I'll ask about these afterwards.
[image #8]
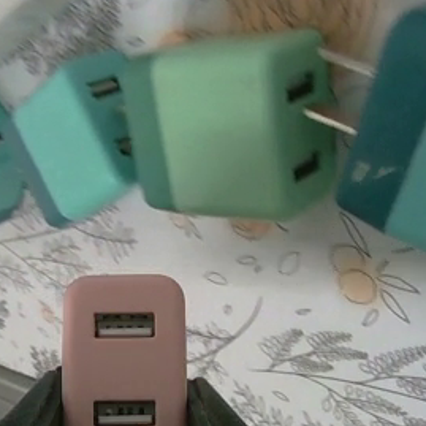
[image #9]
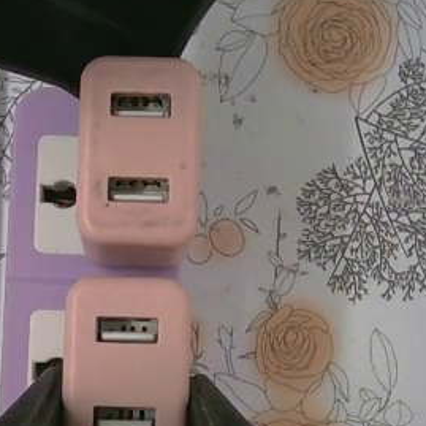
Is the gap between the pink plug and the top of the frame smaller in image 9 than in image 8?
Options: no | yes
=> yes
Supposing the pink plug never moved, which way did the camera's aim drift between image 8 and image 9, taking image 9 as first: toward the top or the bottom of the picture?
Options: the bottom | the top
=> the top
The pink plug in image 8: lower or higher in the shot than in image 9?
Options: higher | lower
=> lower
